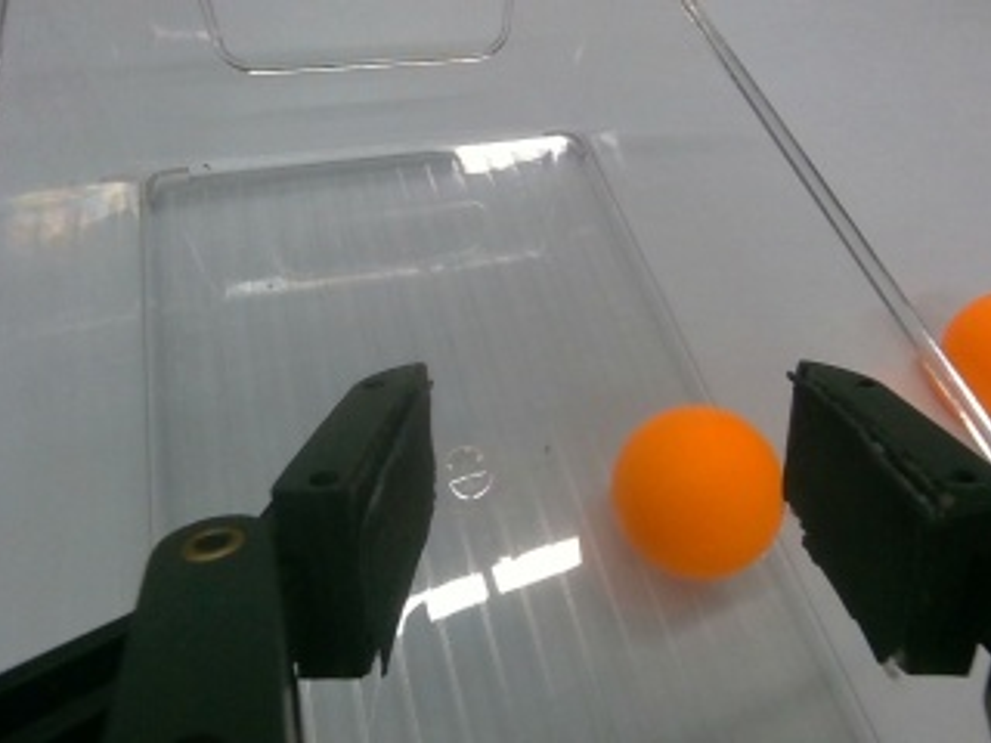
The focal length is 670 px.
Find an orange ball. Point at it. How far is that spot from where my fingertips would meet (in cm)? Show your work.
Where the fingertips would meet: at (602, 416), depth ~ 11.4 cm
Orange ball: at (698, 472), depth ~ 15.2 cm
Forward = object depth - fingertip depth = 15.2 - 11.4 = 3.8 cm
Right of the fingertips ~ 2.5 cm
Down from the fingertips ~ 1.5 cm
Straight-line distance = sqrt(forward**2 + right**2 + down**2) = sqrt(3.8**2 + 2.5**2 + 1.5**2) = 4.8 cm
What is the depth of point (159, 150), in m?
0.225
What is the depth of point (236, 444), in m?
0.177
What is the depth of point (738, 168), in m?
0.265
